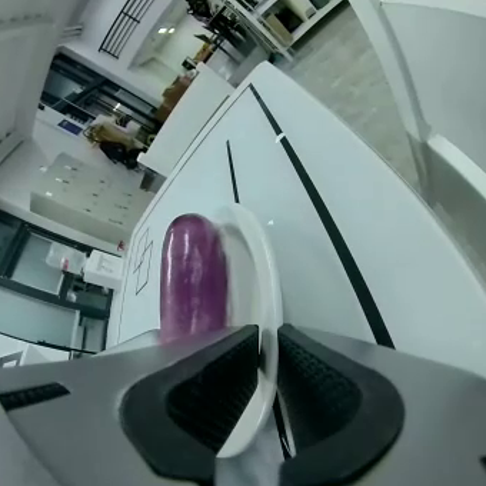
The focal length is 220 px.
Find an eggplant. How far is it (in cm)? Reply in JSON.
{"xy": [189, 273], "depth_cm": 13.5}
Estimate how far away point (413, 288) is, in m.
0.09
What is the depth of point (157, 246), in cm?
36.4
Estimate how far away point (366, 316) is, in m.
0.10
